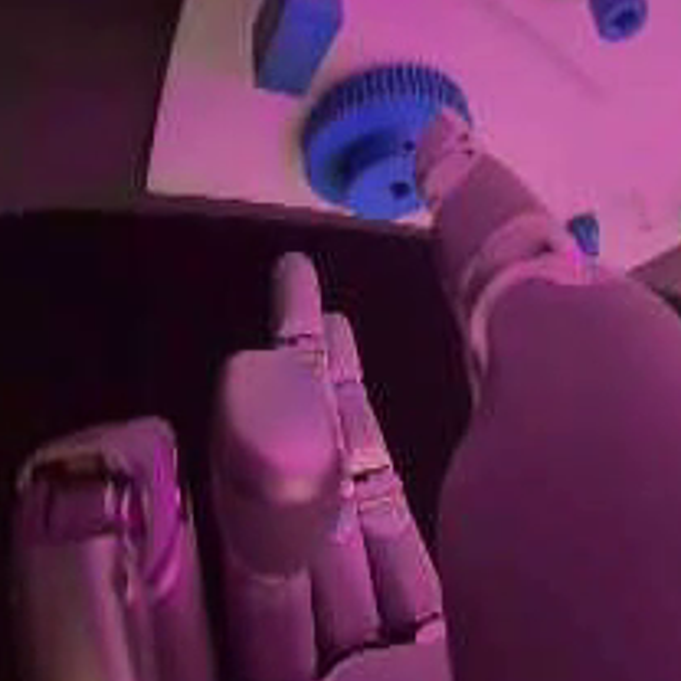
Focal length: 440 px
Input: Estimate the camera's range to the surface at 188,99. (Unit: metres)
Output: 0.127 meters
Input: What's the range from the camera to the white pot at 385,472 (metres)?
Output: No white pot in view, so I can't say.
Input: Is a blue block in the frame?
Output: yes
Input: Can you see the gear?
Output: yes
